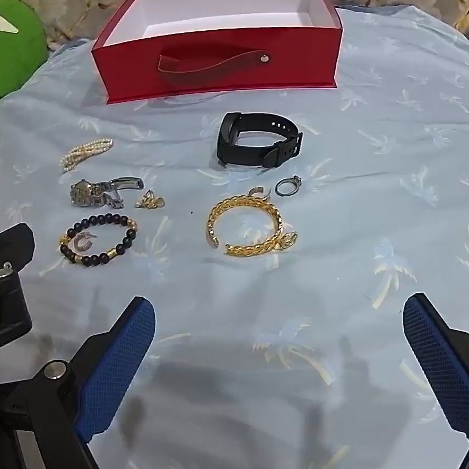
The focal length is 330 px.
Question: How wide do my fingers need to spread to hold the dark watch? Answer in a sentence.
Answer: It's about 7.8 cm across.

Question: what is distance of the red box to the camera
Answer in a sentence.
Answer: That's 34.5 cm.

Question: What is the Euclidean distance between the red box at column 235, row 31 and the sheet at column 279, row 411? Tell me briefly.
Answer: Best guess: 37.8 cm.

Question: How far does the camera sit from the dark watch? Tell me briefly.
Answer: Roughly 29.8 cm.

